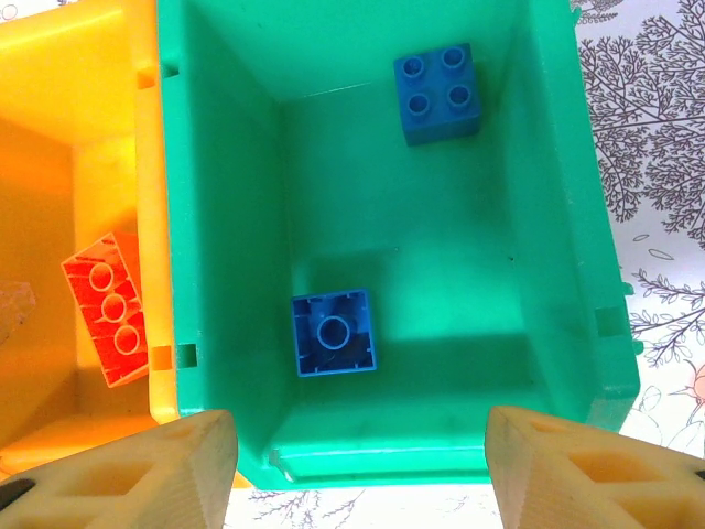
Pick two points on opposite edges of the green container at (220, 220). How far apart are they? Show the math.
True size ≈ 11.9 cm
Edges: (172, 249), (611, 226)
Size in the image = √((611 − 172)² + (249 − 226)²) = 440 px
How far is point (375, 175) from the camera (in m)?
0.20
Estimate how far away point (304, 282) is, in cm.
19.7
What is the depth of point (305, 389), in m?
0.19
